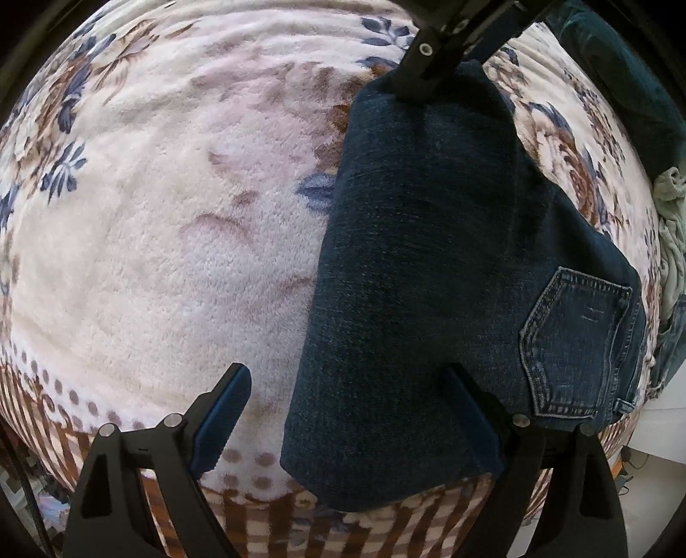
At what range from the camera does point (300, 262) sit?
0.417 feet

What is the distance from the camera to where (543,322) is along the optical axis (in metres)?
0.14

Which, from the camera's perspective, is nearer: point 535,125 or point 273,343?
point 273,343

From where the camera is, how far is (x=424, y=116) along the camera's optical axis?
0.11m

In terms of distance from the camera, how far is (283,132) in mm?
125

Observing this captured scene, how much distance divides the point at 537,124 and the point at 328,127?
211mm

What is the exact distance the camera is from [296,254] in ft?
0.42

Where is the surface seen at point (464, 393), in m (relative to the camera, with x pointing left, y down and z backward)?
(-0.046, 0.039, -0.088)

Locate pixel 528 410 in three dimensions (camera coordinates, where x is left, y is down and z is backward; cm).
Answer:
(-12.5, 8.0, -13.4)

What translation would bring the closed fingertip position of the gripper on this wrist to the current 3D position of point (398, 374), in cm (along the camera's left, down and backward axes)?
(-2.2, -0.1, 2.9)

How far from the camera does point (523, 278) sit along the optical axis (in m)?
0.14

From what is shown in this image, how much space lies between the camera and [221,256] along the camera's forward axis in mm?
119

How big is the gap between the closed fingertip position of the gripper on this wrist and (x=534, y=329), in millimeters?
128

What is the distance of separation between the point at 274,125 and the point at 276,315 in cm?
10.6

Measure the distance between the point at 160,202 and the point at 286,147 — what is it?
0.253 ft

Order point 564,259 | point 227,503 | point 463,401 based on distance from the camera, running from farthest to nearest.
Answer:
point 564,259
point 227,503
point 463,401

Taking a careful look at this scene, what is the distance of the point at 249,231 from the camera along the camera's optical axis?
0.12 m

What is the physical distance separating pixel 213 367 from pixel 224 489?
0.280ft

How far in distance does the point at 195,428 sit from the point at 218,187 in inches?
4.45

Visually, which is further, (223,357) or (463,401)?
(223,357)

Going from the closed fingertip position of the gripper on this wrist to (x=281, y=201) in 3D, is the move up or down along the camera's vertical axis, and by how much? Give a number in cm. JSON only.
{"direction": "up", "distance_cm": 8.1}

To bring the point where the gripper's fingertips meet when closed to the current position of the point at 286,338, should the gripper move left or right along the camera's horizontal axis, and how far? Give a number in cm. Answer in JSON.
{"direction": "left", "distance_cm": 2.9}

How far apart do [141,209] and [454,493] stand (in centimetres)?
28.4

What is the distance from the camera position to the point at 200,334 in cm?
11.7

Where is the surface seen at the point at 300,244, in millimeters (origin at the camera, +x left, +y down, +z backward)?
(22, -24, -127)

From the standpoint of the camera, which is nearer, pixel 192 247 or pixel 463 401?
pixel 463 401

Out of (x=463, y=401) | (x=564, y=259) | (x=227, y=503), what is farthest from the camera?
(x=564, y=259)
